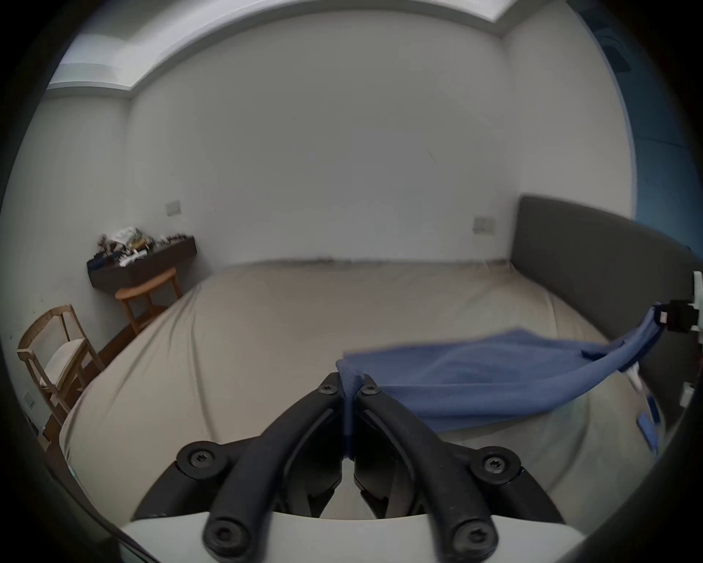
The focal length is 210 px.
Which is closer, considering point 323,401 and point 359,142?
point 323,401

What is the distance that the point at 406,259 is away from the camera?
4.123ft

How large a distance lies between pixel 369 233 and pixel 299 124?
777mm

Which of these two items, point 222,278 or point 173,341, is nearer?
point 173,341

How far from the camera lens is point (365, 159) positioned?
102.6 cm

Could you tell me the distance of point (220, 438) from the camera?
298 millimetres

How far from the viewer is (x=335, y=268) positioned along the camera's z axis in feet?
3.784

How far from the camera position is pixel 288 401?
1.347 feet

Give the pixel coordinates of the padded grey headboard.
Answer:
[593, 266]

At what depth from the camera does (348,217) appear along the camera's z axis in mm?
1167

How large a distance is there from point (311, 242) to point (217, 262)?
74.4 cm

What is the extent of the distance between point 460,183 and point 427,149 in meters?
0.284

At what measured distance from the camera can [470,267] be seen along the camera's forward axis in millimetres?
1140

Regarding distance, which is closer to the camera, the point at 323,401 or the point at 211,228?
the point at 323,401

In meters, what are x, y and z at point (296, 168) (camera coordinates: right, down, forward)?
(-0.315, -0.655, 1.055)

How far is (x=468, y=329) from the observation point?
61.9cm

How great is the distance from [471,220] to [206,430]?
1.524 meters

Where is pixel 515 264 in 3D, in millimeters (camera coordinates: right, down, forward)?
(1096, -124, 1112)
